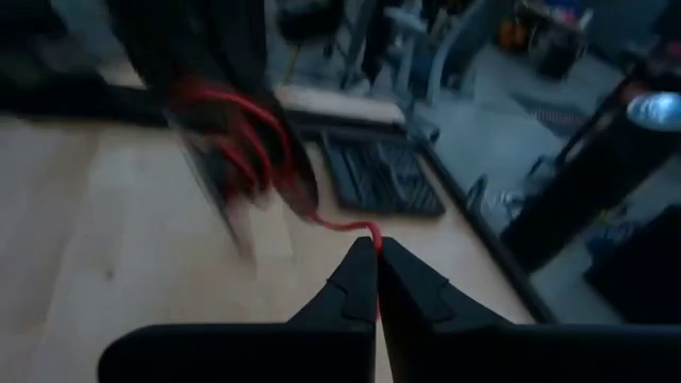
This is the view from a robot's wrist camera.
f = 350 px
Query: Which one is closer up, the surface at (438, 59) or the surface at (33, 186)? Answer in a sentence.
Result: Between the surface at (438, 59) and the surface at (33, 186), the one closer to the camera is the surface at (33, 186).
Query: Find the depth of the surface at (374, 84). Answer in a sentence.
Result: From the lens, the surface at (374, 84) is about 2.53 metres away.
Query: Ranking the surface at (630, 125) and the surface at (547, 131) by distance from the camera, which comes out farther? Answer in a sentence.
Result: Comparing the surface at (630, 125) with the surface at (547, 131), the object at greater depth is the surface at (547, 131).
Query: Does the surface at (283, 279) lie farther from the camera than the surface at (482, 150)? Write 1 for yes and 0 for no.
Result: 0
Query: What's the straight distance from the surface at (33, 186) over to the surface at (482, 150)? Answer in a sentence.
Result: The estimated distance from the surface at (482, 150) to the surface at (33, 186) is 2.78 metres.
